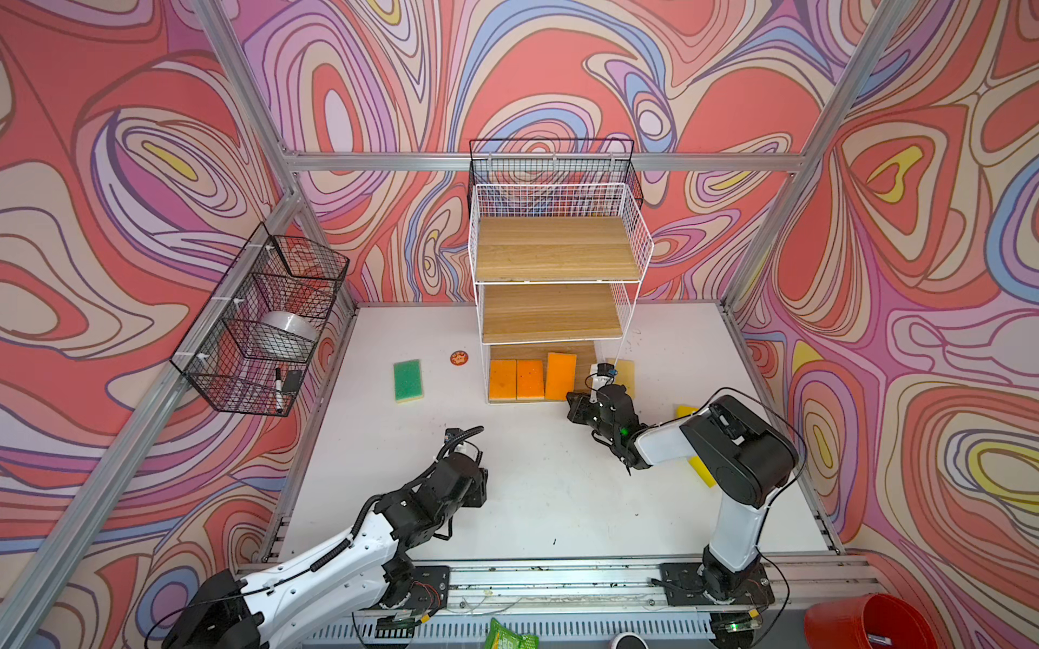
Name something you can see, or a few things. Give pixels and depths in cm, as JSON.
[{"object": "silver tape roll", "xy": [288, 327], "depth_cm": 74.4}, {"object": "red bucket", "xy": [878, 620], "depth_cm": 61.0}, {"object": "green sponge", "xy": [408, 385], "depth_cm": 102.2}, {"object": "aluminium front rail", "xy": [526, 588], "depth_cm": 75.8}, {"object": "green snack bag", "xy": [497, 636], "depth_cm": 68.1}, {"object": "white wire wooden shelf rack", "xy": [559, 269], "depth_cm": 71.7}]
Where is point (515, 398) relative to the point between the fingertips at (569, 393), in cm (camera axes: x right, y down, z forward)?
-13.4, 1.3, 1.4
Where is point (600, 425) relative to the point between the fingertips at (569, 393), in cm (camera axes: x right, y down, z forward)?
4.8, 4.7, -14.9
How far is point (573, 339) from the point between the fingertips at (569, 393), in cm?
20.1
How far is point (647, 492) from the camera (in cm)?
86.4
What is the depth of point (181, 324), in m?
0.649
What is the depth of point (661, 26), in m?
0.772
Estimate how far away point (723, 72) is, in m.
0.821
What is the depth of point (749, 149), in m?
0.934
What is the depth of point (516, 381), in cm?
101.4
